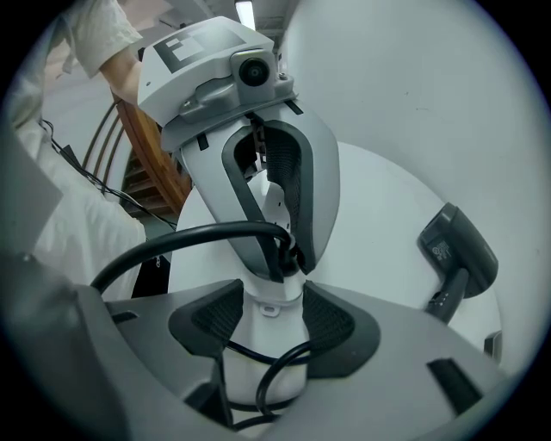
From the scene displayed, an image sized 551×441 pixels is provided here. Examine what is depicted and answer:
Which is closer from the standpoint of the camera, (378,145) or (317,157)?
(317,157)

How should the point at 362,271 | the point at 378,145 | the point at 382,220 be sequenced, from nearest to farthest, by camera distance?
the point at 362,271, the point at 382,220, the point at 378,145

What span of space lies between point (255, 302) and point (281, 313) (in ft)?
0.088

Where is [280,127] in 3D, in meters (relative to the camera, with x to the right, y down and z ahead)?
(0.003, -0.073, 0.090)

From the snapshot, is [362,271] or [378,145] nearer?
[362,271]

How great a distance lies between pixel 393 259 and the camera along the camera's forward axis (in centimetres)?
12.6

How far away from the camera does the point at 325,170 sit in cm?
8.6

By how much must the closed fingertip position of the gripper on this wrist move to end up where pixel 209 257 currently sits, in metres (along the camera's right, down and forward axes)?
(-0.073, -0.006, 0.037)

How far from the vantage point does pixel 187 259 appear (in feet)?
0.462

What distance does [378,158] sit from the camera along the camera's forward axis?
30.3 cm

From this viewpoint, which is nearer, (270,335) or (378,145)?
(270,335)

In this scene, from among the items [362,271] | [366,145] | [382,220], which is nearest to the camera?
[362,271]

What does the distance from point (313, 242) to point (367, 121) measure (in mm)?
665

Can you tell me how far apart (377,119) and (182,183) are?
1.343m

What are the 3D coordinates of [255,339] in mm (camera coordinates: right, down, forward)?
(-19, 109, 92)

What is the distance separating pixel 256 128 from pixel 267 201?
73 mm

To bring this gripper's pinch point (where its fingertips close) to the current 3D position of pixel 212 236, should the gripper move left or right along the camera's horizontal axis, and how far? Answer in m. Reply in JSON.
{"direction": "left", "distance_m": 0.026}

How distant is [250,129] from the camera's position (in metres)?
0.093

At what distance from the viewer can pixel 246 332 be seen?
9.5cm

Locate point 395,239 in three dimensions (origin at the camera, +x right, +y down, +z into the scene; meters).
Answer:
(0.167, 0.029, 0.143)

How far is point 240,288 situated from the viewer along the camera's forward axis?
73 mm

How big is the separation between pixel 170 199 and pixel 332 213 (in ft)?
4.002

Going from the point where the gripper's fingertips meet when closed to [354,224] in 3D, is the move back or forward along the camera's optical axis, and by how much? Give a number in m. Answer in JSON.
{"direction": "forward", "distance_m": 0.059}

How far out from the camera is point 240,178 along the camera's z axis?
0.086 metres

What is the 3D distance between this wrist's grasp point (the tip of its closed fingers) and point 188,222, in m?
0.152

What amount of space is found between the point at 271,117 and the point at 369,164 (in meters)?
0.308

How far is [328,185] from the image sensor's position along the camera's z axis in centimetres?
8.5
